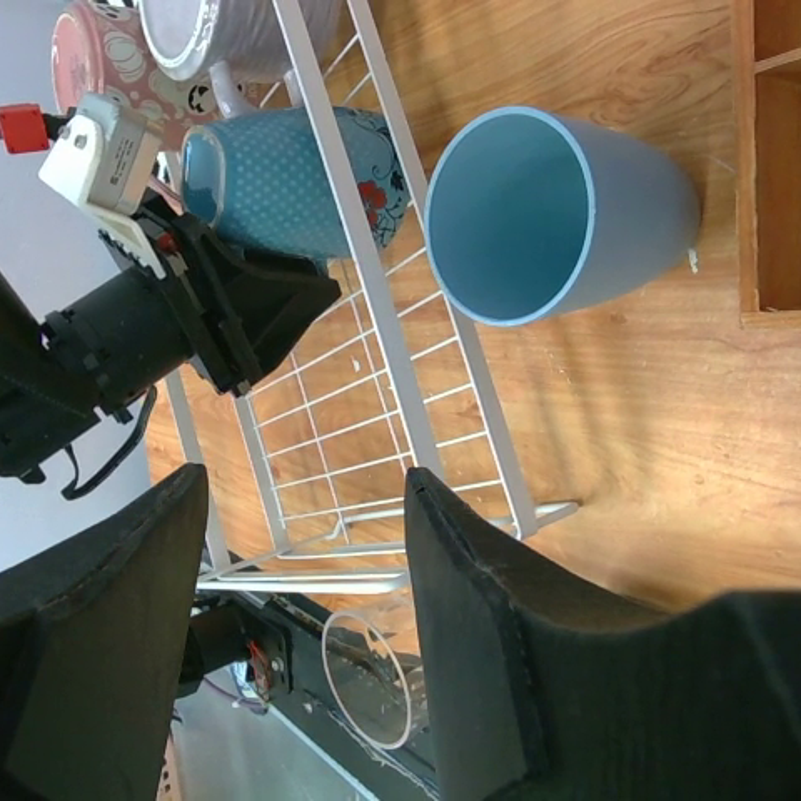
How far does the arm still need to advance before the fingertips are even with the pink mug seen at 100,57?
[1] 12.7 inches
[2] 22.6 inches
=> 1
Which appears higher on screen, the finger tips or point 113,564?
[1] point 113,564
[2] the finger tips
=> 2
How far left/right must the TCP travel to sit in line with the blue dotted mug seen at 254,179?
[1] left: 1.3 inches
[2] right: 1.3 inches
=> 1
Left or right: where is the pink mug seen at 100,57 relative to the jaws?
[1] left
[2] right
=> 1
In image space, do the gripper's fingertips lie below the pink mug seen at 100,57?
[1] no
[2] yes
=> 2
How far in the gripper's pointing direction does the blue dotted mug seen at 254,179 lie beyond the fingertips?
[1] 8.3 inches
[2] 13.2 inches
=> 1
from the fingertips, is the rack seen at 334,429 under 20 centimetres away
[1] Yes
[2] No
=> 2
